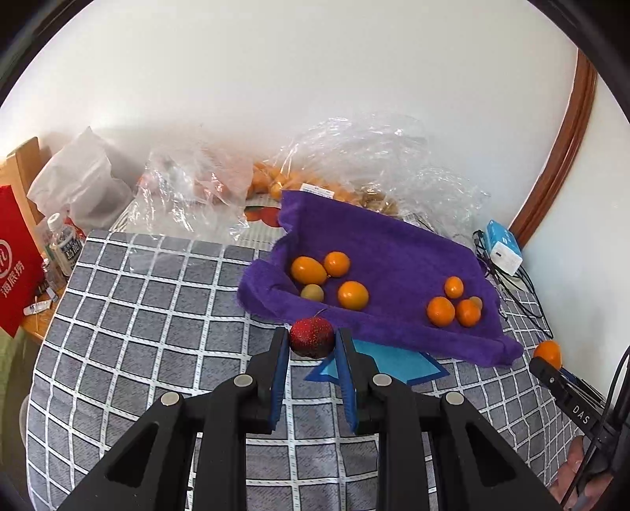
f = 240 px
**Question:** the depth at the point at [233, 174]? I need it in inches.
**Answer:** 13.1 inches

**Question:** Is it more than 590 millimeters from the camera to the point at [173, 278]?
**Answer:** Nope

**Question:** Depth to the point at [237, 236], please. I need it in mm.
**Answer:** 276 millimeters

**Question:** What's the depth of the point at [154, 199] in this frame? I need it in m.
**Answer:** 0.267 meters

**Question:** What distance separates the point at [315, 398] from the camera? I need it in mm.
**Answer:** 201 millimeters

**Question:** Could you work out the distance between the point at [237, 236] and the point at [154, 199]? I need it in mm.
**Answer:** 137 millimeters

